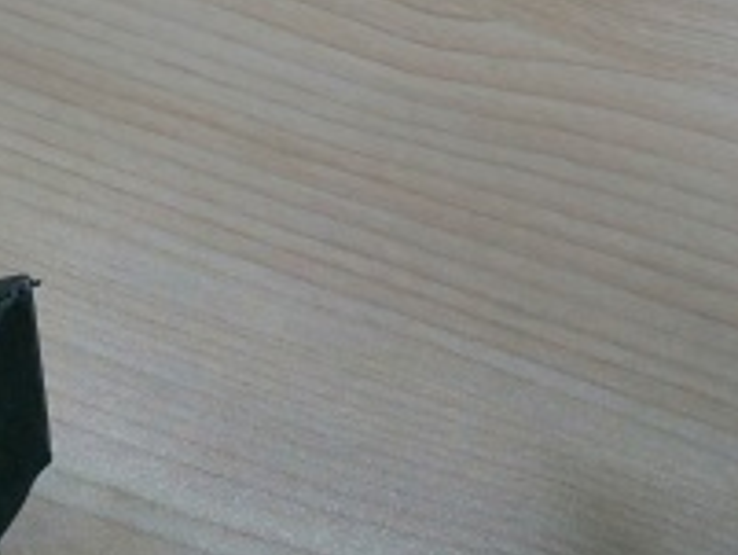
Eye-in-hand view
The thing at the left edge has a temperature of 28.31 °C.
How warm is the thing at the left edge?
28.31 °C
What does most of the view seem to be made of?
Wood or wood-effect laminate
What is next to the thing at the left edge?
A pale wood-grain surface is next to it.
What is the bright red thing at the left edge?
It's black, not red.
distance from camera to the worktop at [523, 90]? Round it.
approximately 17 cm
